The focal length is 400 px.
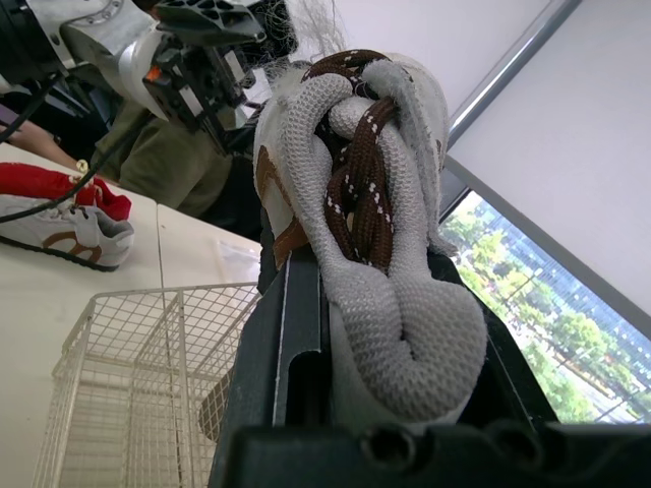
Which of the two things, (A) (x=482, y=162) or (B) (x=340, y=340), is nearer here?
(B) (x=340, y=340)

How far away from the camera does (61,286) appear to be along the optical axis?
437mm

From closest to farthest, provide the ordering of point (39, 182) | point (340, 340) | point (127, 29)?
point (340, 340) → point (127, 29) → point (39, 182)

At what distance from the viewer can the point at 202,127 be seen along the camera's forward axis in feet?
0.82

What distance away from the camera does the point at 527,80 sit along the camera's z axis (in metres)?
0.93

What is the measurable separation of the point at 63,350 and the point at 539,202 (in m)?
0.91

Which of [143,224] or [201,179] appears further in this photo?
[201,179]

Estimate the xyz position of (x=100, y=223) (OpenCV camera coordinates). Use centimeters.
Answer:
(-27.6, -2.7, 48.5)

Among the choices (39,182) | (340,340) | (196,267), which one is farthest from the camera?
(196,267)

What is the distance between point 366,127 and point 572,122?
999 millimetres

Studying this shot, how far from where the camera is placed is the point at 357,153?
75 millimetres

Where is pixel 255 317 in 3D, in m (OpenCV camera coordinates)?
(-0.012, 0.013, 0.069)

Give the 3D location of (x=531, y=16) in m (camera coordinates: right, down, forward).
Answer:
(0.482, -0.537, 0.932)

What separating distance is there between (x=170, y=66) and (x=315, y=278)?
0.708ft

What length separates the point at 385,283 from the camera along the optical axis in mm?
64

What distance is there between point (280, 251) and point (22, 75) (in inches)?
12.56

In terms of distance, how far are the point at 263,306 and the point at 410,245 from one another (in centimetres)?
2.8

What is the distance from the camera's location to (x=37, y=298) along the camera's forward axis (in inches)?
16.06

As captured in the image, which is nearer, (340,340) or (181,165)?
(340,340)

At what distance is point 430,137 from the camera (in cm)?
8.0

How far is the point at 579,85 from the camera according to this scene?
88.5 centimetres

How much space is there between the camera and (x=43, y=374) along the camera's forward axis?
0.35 m

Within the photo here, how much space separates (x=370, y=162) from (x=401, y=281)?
23 mm
